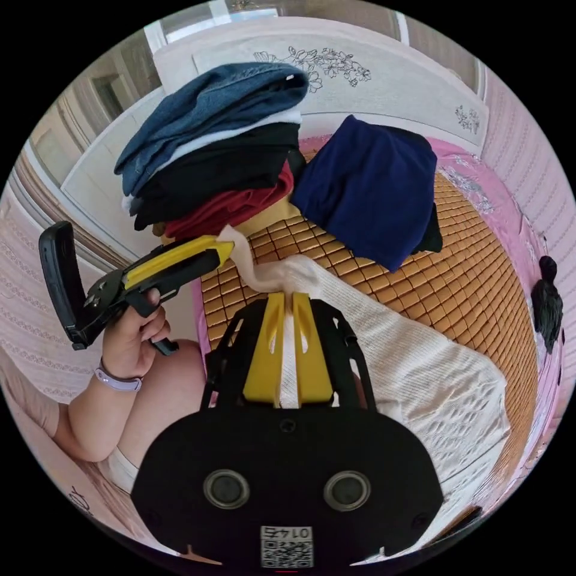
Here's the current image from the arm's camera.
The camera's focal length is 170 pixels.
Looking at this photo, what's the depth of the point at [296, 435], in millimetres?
41mm
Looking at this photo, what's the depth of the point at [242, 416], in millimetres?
46mm
